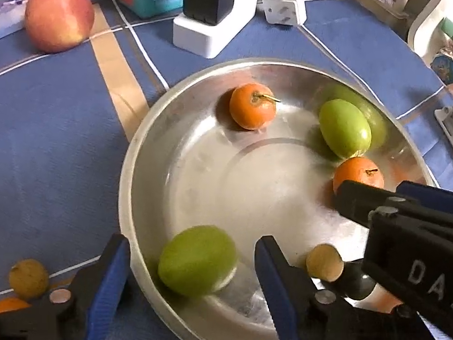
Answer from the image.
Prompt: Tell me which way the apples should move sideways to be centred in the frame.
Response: Right.

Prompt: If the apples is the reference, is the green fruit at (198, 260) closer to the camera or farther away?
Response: Closer.

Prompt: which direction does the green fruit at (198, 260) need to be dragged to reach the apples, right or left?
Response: Left.

